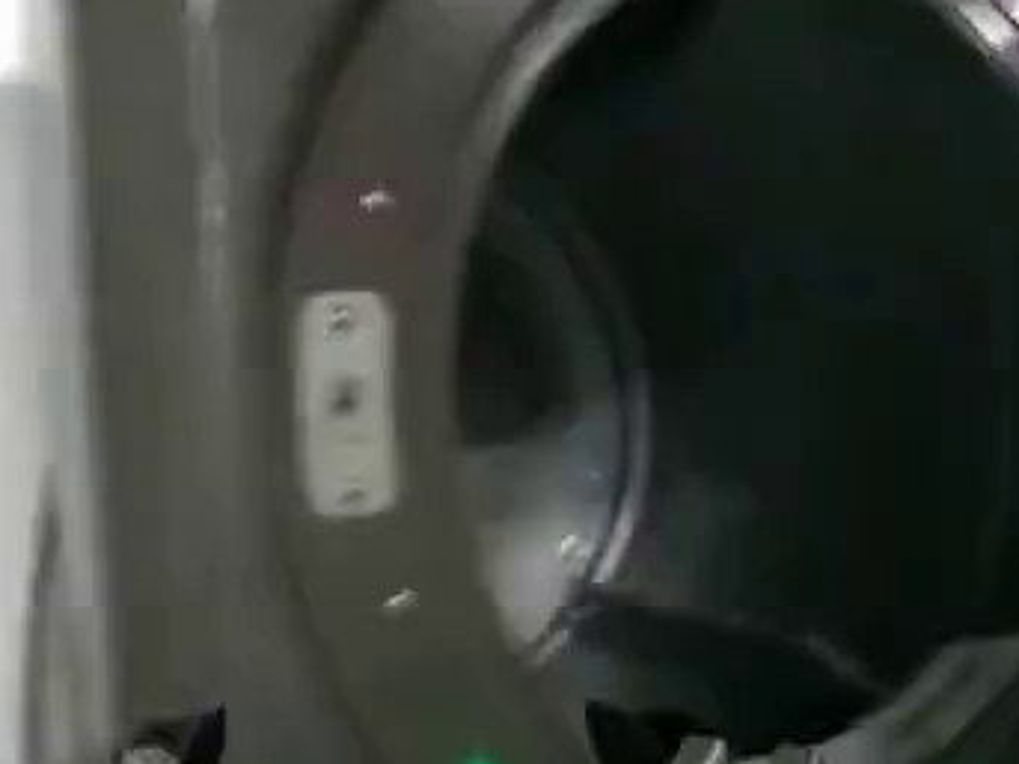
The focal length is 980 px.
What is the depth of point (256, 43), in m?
0.351
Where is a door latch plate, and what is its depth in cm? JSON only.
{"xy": [349, 402], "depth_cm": 36.9}
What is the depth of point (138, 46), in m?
0.349
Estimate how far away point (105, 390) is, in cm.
35.6
